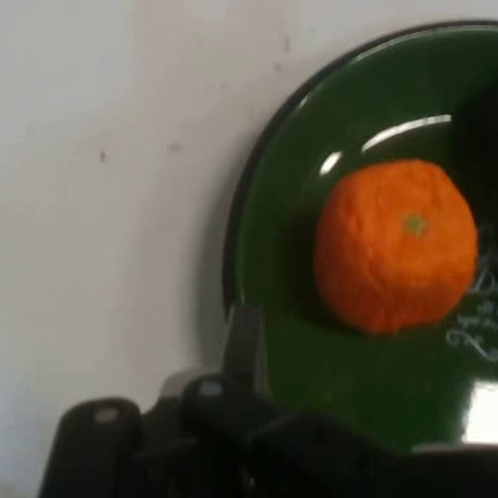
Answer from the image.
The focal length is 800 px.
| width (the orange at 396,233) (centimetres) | 6.0 |
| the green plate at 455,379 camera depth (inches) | 12.3 |
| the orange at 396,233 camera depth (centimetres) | 28.2 |
